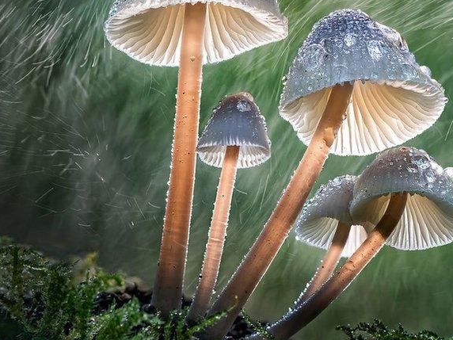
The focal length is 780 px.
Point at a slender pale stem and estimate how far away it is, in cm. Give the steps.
Location: (180, 163)
Edge pixels: (164, 315), (197, 4)
Span in the image = sqrt((197 - 164)^2 + (315 - 4)^2) = 313 px
True span: about 5.0 cm
Depth = focal length * true span / span in the image = 780 * 5.0 / 313 = 12.5 cm
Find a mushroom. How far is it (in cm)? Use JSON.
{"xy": [187, 36], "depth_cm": 12.6}
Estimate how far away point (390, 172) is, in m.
0.119
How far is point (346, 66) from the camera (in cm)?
11.3
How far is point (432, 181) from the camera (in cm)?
12.0
